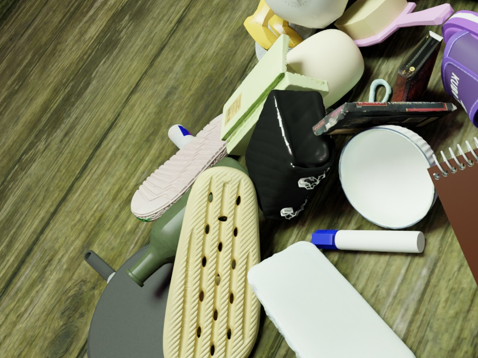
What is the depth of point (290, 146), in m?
0.599
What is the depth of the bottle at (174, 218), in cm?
71.0
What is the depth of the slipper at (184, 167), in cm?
80.7
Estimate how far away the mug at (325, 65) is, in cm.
75.0
